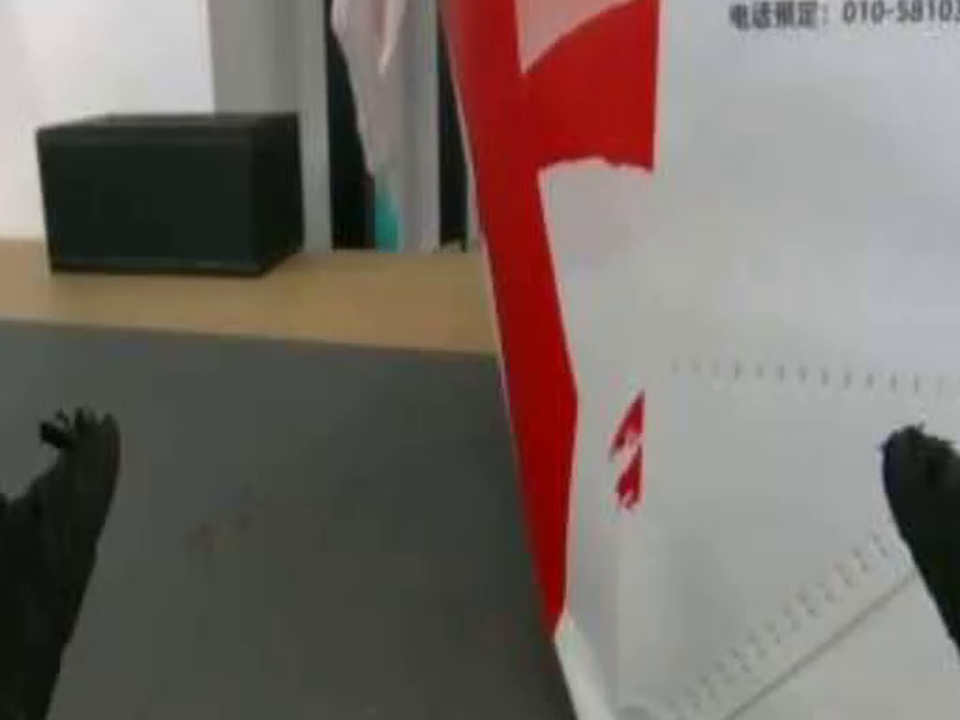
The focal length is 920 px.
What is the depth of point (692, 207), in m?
0.23
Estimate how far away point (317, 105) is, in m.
1.12
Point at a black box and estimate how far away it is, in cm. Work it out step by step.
Pixel: (149, 192)
Endpoints: (44, 198), (301, 193)
Size in the image = sqrt((301 - 44)^2 + (198 - 193)^2) = 257 px
Real size: about 22.5 cm
Depth = focal length * real size / size in the image = 920 * 22.5 / 257 = 80.5 cm
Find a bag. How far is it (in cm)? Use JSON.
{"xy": [891, 104], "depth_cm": 21.0}
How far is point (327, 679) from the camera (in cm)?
31.4
